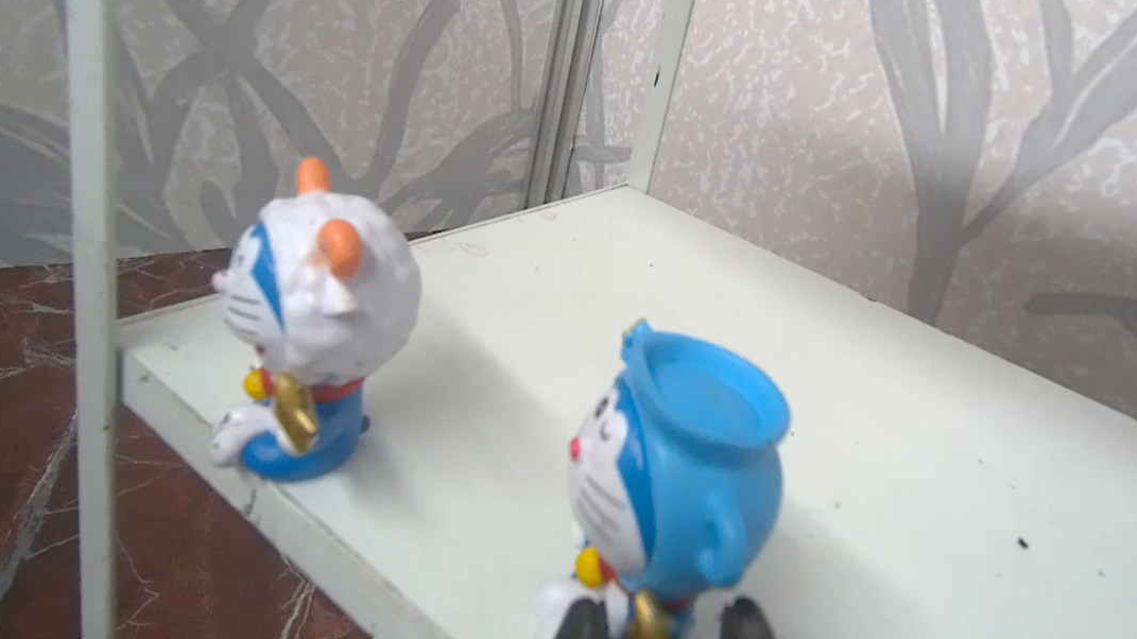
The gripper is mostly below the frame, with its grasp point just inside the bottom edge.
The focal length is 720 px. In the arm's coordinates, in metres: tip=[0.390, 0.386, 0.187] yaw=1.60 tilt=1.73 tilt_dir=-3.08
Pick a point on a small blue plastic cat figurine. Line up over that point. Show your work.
Small blue plastic cat figurine: pixel (676, 471)
Where the gripper would land: (646, 630)
Error right in the image ~ -0.002 m
Error up in the image ~ -0.001 m
Image right, in the arm's axes = (cos(yaw), sin(yaw)) = (cos(1.60), sin(1.60)) = (-0.029, 1.000)
Image up, in the arm's axes = (-sin(yaw), cos(yaw)) = (-1.000, -0.029)
Move = error right * image right + error up * image up = -0.002 * (-0.029, 1.000) + (-0.001) * (-1.000, -0.029) = (0.001, -0.002) m
Target = tip + move = (0.390, 0.386) + (0.001, -0.002) = (0.391, 0.384) m
Distance to move = sqrt(0.001**2 + (-0.002)**2) = 0.002 m
Lined up to begin with (within 0.02 m)? 0.002 < 0.02, so yes
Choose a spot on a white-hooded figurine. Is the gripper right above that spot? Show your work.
White-hooded figurine: pixel (323, 307)
Where the gripper would land: (646, 630)
Error right in the image ~ -0.054 m
Error up in the image ~ 0.023 m
Image right, in the arm's axes = (cos(yaw), sin(yaw)) = (cos(1.60), sin(1.60)) = (-0.029, 1.000)
Image up, in the arm's axes = (-sin(yaw), cos(yaw)) = (-1.000, -0.029)
Move = error right * image right + error up * image up = -0.054 * (-0.029, 1.000) + 0.023 * (-1.000, -0.029) = (-0.021, -0.055) m
Target = tip + move = (0.390, 0.386) + (-0.021, -0.055) = (0.369, 0.331) m
Distance to move = sqrt((-0.021)**2 + (-0.055)**2) = 0.059 m
Lined up (within 0.02 m)? 0.059 >= 0.02, so no
